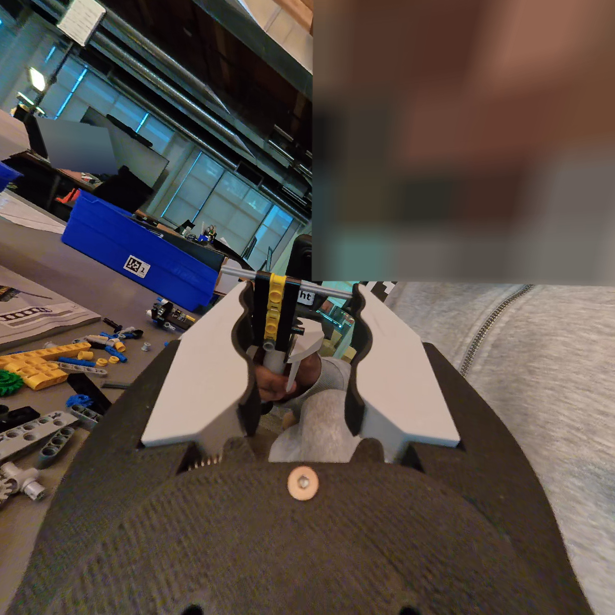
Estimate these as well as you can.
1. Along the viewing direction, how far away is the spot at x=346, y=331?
The depth is 4.712 m.
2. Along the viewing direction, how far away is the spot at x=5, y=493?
The depth is 0.111 m.
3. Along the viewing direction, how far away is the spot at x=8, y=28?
The depth is 4.432 m.
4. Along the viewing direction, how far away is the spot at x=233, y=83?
The depth is 3.958 m.
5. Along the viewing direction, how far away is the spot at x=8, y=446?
The depth is 0.126 m.
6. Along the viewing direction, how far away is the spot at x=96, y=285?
The depth is 0.389 m.
